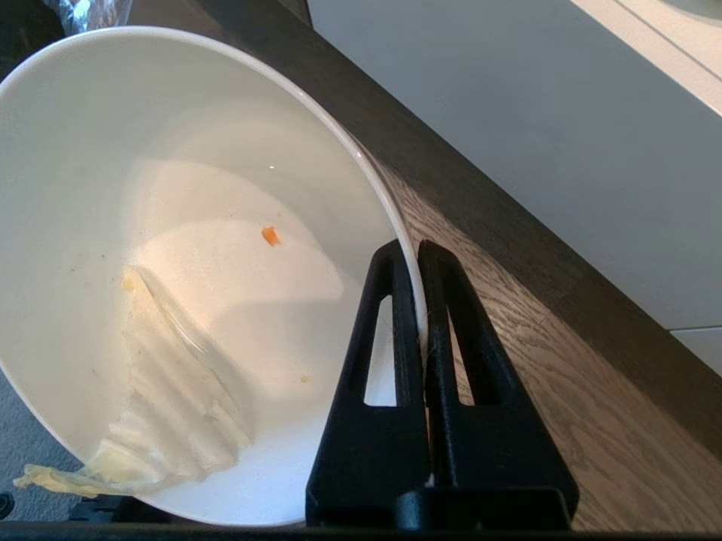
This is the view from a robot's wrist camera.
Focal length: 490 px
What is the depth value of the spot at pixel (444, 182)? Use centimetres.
71.5 cm
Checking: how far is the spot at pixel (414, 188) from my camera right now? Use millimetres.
717 mm
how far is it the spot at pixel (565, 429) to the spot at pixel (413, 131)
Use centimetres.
47.4 cm
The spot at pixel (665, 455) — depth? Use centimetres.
62.9 cm
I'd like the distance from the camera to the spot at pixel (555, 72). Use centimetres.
36.1 cm
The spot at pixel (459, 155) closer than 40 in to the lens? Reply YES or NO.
YES
